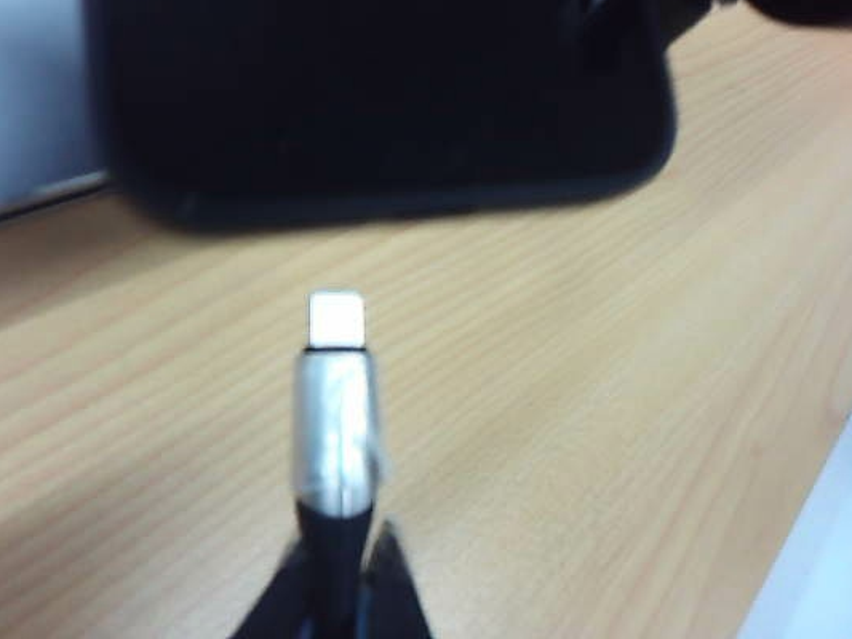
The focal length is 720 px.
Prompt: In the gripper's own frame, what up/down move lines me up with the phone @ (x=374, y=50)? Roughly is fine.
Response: up: 6 centimeters

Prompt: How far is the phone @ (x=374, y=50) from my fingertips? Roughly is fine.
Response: 6 centimeters

